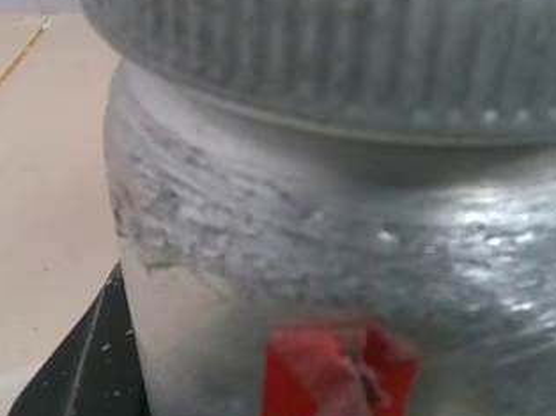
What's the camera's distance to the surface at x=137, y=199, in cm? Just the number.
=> 5.7
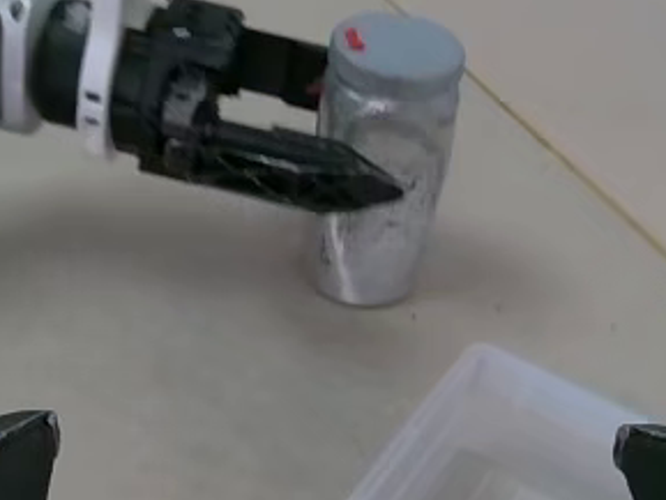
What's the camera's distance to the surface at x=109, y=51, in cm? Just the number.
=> 33.2
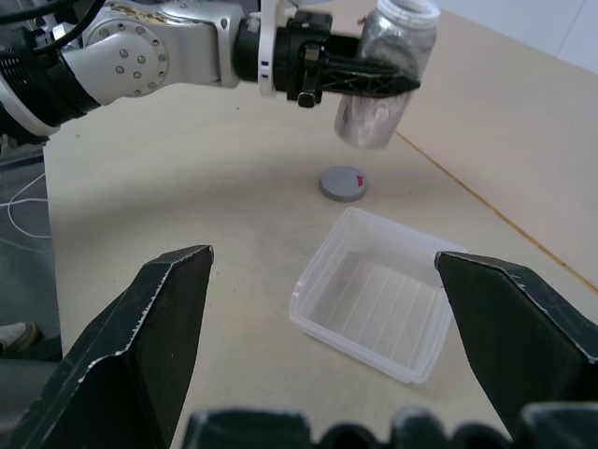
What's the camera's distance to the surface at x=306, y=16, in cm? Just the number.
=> 27.3
